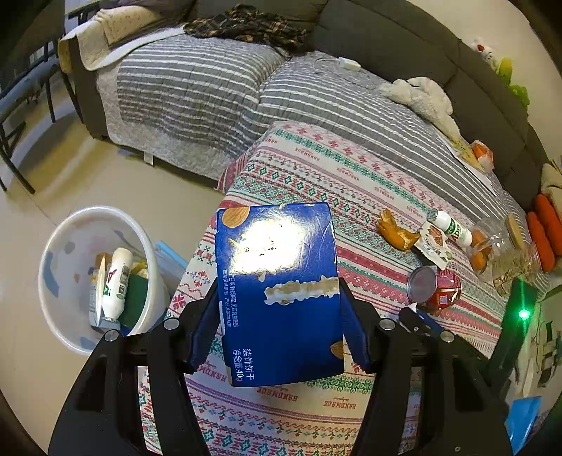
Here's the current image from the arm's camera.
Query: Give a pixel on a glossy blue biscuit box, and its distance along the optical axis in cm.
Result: (x=277, y=291), 10 cm
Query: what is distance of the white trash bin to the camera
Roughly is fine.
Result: Somewhere near 25 cm.
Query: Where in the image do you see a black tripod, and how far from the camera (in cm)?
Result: I don't see any black tripod in this image.
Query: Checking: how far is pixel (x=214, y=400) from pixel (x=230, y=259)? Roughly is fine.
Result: It's about 15 cm.
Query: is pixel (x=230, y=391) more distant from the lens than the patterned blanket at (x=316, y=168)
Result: no
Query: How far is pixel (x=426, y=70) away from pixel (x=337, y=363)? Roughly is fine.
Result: Roughly 97 cm.
